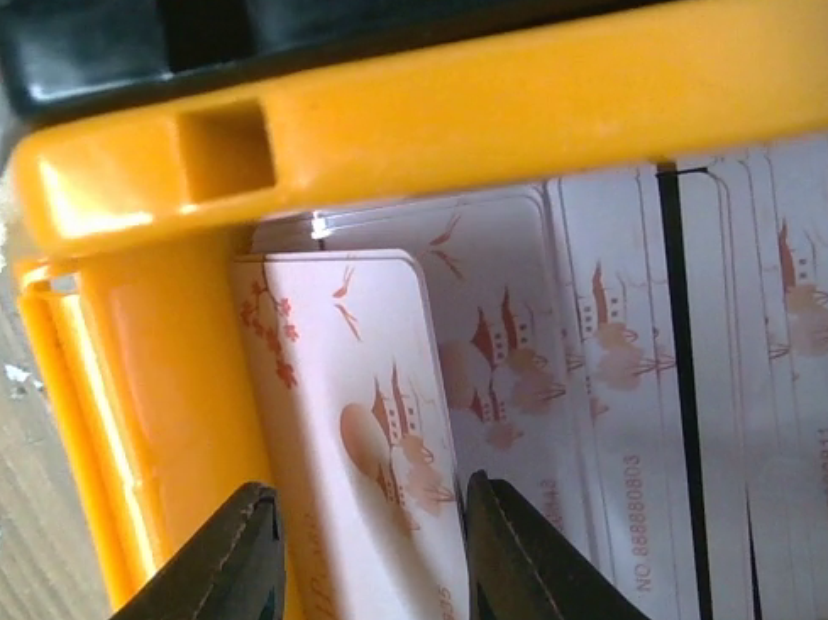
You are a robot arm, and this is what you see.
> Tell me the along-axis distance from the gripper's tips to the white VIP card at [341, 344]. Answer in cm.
2.4
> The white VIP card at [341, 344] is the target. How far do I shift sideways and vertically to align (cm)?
left 0.6, then up 1.5
